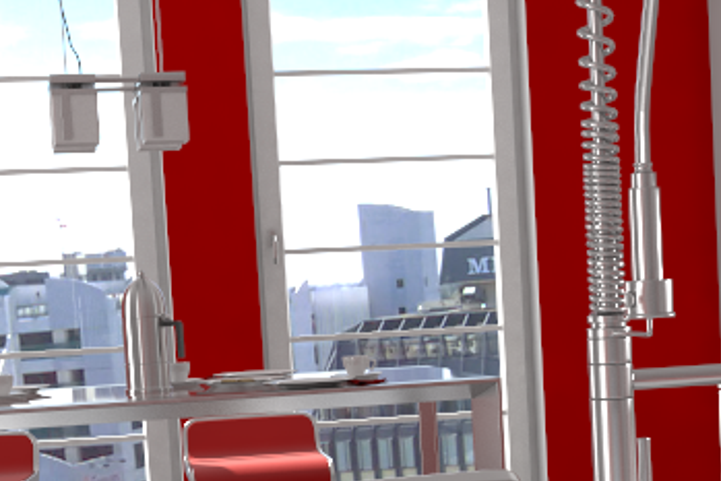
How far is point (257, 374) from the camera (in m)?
4.675
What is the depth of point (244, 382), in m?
4.375
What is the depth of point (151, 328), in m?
4.277
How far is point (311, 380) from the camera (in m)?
4.188
